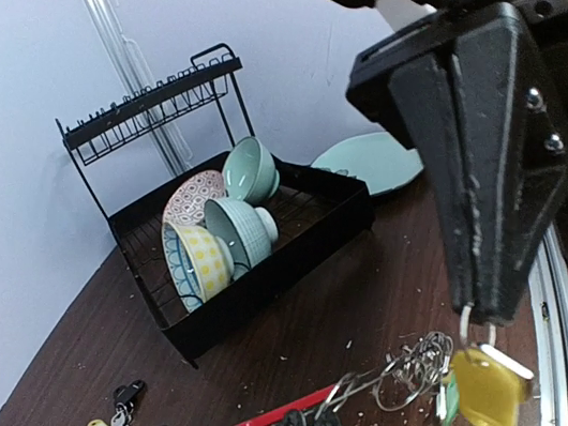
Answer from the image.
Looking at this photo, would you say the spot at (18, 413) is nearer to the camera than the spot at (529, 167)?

No.

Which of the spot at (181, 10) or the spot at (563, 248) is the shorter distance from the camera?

Going with the spot at (563, 248).

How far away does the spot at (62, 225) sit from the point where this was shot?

Estimated at 583 mm.

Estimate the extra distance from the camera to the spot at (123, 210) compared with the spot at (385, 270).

245 mm behind.

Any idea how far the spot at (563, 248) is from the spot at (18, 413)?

It's about 765 mm.

